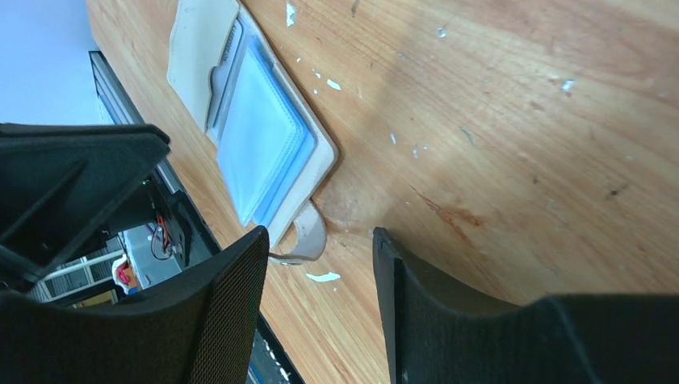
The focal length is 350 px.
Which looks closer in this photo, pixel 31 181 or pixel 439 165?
pixel 439 165

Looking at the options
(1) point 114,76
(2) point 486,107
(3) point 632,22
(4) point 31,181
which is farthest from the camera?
(1) point 114,76

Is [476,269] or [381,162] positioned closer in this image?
[476,269]

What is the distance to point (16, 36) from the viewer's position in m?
0.490

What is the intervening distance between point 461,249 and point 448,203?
17 millimetres

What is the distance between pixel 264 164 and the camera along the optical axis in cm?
18.4

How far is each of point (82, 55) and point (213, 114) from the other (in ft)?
1.622

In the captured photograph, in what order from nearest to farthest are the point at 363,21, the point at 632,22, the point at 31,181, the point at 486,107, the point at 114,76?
the point at 632,22 < the point at 486,107 < the point at 363,21 < the point at 31,181 < the point at 114,76

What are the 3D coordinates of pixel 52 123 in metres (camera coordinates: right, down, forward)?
(-0.501, -0.120, 0.594)

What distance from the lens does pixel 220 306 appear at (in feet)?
0.273

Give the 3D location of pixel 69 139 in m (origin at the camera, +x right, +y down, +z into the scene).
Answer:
(-0.123, -0.024, 0.154)

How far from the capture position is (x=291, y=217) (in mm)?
191

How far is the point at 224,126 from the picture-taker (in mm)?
223

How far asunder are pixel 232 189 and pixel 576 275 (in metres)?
0.184

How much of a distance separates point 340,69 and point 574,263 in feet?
0.350

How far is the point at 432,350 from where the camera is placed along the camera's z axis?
61mm

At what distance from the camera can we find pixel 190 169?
12.80 inches

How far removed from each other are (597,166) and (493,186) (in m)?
0.028

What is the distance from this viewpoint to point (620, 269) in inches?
3.47

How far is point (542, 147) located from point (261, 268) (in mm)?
100

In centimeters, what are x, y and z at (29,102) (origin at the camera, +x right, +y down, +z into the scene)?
(-50.6, -14.7, 55.4)

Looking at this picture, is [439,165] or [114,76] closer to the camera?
[439,165]

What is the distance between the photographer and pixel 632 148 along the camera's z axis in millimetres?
80
